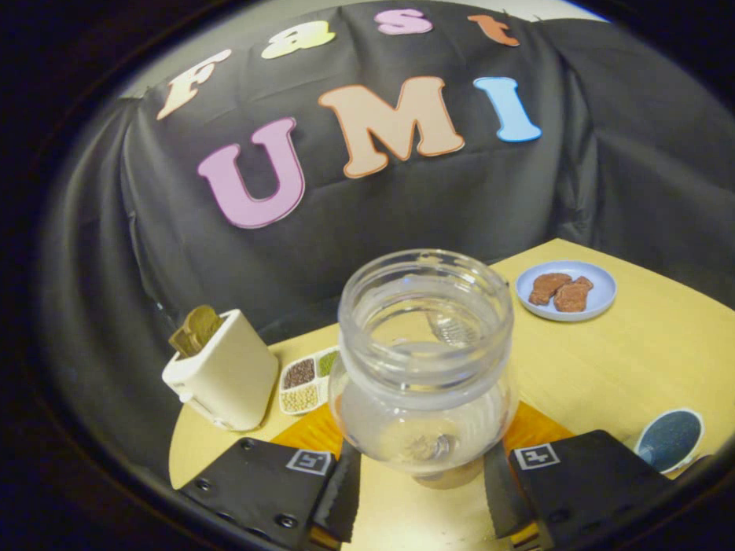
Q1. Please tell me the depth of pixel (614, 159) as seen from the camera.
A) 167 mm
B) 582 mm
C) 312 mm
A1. B

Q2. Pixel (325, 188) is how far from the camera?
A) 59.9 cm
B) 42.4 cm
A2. A

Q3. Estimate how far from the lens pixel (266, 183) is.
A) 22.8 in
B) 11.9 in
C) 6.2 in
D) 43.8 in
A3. A

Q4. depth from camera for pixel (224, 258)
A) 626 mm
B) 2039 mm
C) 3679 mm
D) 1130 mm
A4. A

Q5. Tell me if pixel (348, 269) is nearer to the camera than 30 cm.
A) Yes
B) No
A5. B

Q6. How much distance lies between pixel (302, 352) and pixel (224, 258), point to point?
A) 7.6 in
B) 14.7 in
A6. B

